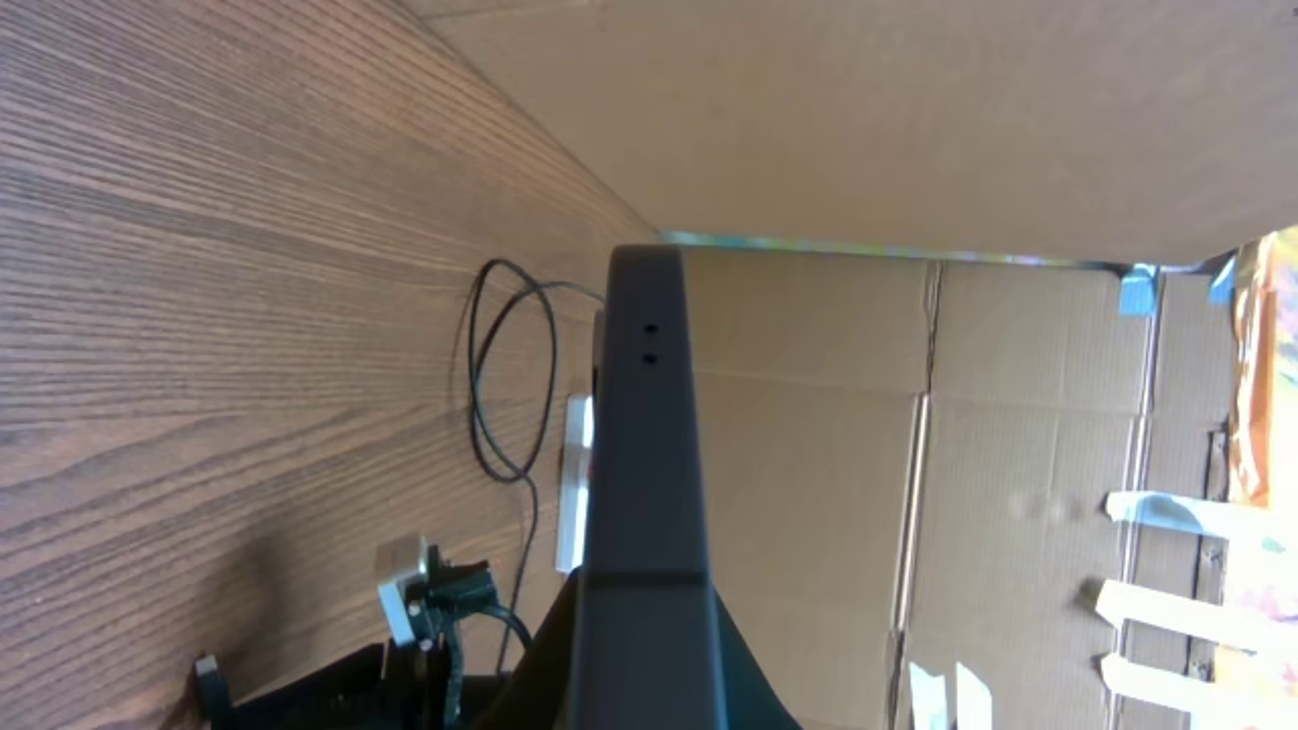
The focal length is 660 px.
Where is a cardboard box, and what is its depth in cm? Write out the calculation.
Pixel: (940, 398)
Endpoints: (942, 672), (961, 265)
Apparent size = sqrt((961 - 942)^2 + (672 - 265)^2) = 407 px
Actual size: about 65.2 cm
Depth = focal length * actual size / apparent size = 660 * 65.2 / 407 = 105.7 cm
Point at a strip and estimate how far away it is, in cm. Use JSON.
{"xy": [1128, 601], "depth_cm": 98.5}
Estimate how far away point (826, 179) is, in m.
0.729
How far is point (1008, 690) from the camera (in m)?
1.023
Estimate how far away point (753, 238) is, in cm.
106.5
